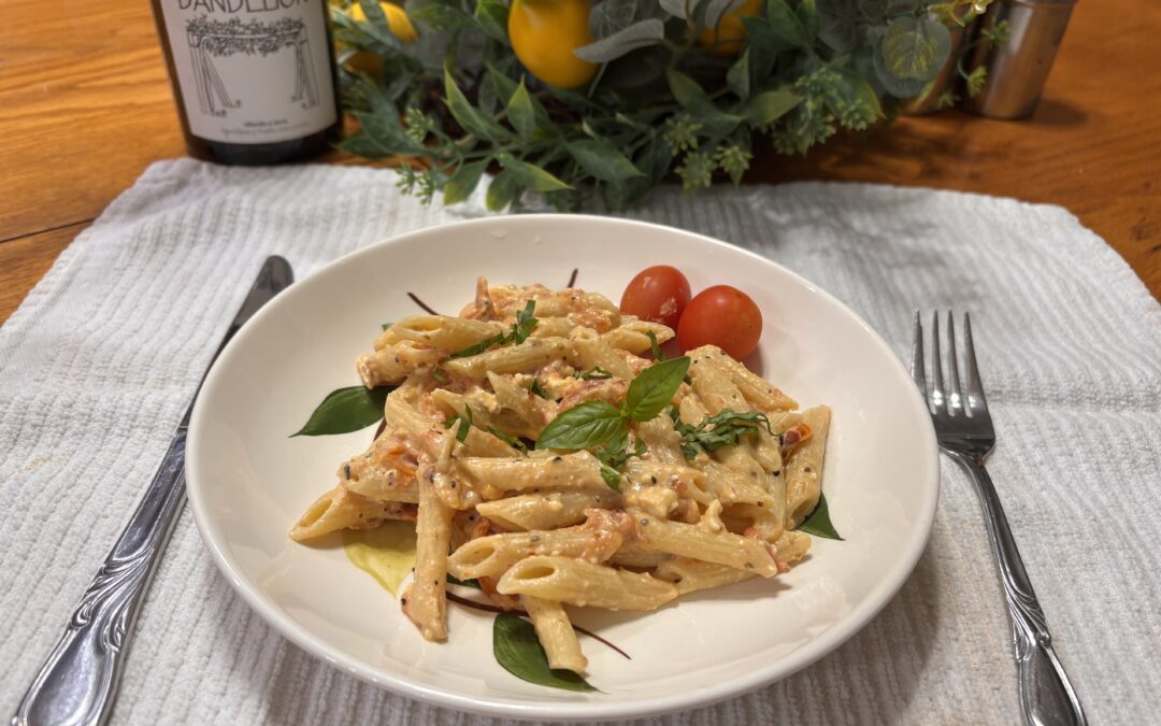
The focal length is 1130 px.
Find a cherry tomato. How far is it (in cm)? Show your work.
Position in the image: (721, 322)
Endpoints: (682, 321), (760, 323)
Apparent span = sqrt((760 - 682)^2 + (323 - 321)^2) = 78 px
Actual span ≈ 2.9 cm
Distance from the camera = focal length * actual span / apparent span = 1130 * 2.9 / 78 = 42.0 cm
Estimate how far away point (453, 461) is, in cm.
34.5
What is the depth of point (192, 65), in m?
0.51
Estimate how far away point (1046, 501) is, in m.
0.39
